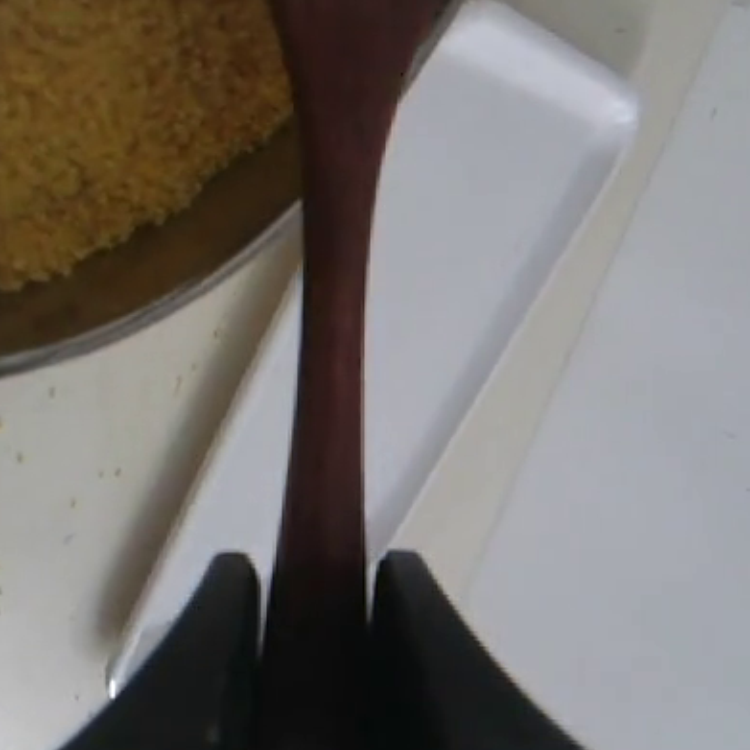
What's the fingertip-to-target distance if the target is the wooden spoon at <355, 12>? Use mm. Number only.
73

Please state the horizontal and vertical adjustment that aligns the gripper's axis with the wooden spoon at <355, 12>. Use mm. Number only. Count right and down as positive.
(5, -72)

